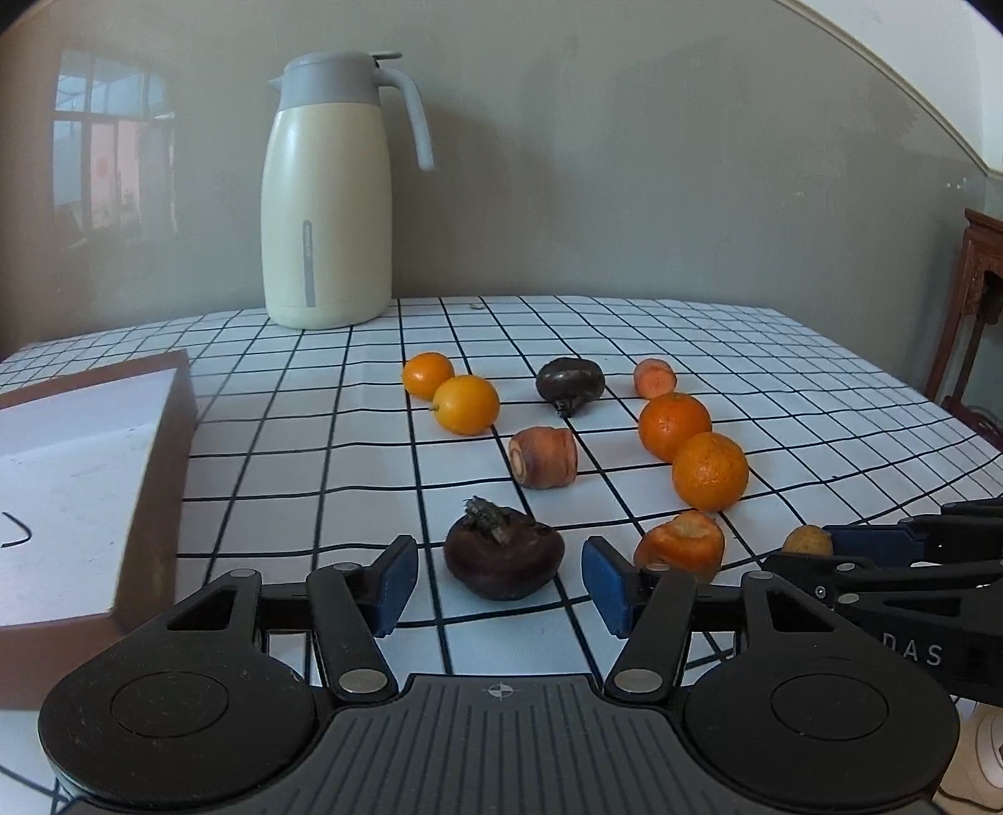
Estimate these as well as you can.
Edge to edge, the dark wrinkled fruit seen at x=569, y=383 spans 4 centimetres.
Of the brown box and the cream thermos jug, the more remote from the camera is the cream thermos jug.
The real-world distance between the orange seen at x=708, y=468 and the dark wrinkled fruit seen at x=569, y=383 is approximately 11 centimetres.
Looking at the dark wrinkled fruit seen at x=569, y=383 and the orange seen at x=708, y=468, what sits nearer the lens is the orange.
